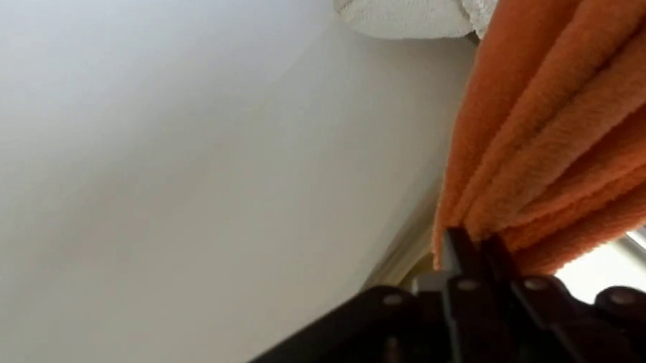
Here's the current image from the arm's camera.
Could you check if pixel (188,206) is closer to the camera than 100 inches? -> yes
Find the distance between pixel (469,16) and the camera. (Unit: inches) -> 50.6 inches from the camera.
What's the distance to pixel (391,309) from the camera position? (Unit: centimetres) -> Estimated at 11.3 centimetres.
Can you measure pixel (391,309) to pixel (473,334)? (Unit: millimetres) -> My estimate is 22 millimetres.
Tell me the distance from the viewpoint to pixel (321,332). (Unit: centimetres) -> 10.6 centimetres from the camera.
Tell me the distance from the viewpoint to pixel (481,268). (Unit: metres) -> Around 0.134 metres.
